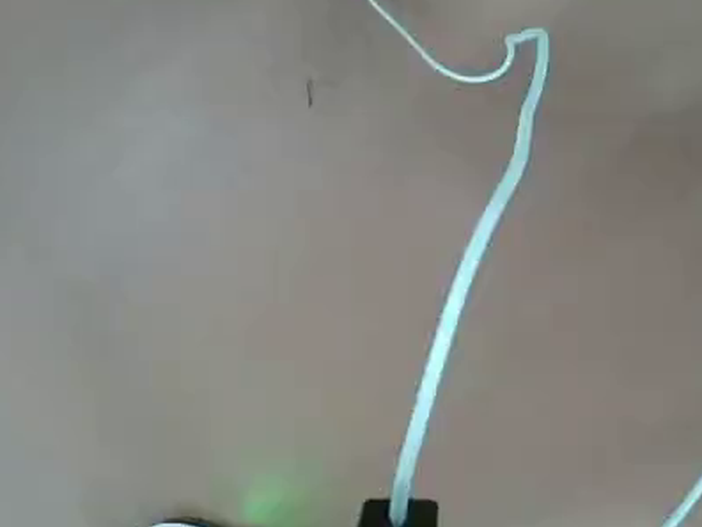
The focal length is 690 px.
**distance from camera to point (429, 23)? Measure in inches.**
Roughly 20.9 inches.

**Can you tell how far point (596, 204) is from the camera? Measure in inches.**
20.7 inches.

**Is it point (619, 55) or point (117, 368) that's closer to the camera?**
Looks like point (619, 55).

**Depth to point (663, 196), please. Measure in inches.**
Close to 20.1 inches.

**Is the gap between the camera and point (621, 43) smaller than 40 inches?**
Yep

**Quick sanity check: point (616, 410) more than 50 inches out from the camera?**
Nope

